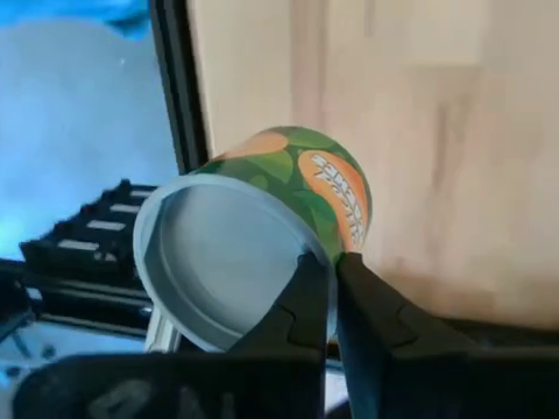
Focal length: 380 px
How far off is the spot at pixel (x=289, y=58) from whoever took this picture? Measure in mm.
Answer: 261 mm
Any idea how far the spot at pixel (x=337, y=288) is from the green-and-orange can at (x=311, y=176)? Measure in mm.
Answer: 32 mm
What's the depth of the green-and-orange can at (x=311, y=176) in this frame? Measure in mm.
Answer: 106 mm
